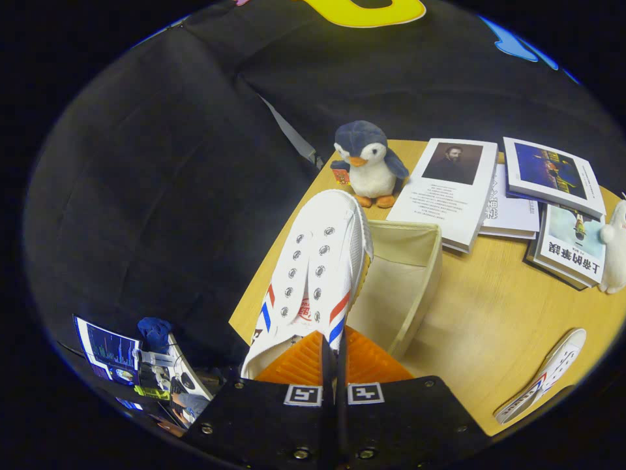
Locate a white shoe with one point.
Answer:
[318,274]

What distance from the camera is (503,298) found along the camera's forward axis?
237 millimetres

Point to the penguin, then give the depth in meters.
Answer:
(369, 162), 0.368 meters

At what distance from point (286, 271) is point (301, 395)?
0.113 metres

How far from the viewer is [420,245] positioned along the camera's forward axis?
27.2 centimetres

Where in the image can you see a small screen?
(106, 349)

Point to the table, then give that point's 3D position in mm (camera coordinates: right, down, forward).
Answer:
(484, 313), at (282, 149, 248)

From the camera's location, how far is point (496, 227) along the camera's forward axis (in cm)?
25.4

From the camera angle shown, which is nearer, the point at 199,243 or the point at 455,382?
the point at 455,382

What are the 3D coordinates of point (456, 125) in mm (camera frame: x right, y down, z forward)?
(392, -369, 429)

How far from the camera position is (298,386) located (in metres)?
0.065

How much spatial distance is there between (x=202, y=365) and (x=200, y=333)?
0.345 meters

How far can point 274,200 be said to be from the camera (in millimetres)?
1036

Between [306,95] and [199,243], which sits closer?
[306,95]

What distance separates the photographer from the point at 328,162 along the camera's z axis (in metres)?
0.712

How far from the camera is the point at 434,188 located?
34.4 centimetres

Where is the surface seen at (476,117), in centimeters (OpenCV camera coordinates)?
(41.9, -37.1, 35.8)

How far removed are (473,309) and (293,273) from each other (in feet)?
1.047

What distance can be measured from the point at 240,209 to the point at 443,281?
0.870 m

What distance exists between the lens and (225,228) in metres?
0.923

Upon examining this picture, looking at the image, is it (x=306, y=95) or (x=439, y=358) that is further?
(x=306, y=95)

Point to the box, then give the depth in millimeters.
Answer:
(409, 281), 349 millimeters

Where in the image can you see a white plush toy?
[621, 245]
